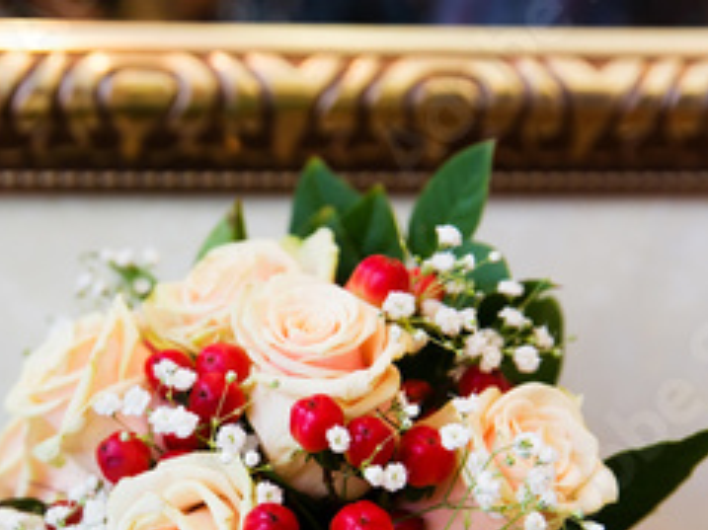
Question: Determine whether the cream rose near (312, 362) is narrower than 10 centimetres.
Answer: Yep.

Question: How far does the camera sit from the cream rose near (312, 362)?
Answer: 61.0 centimetres.

